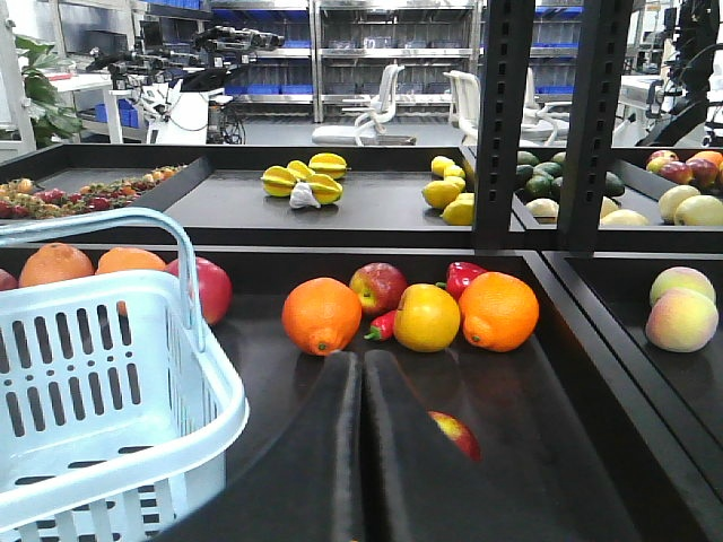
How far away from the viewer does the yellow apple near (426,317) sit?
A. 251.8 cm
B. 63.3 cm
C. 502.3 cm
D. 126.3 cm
B

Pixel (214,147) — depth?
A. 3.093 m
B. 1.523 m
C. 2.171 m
B

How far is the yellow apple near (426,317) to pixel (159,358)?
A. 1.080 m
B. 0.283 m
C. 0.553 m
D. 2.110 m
B

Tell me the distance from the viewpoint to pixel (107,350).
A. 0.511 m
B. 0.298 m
A

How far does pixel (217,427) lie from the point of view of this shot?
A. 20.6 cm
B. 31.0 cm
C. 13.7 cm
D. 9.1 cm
B

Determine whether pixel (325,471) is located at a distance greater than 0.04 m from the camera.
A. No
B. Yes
B

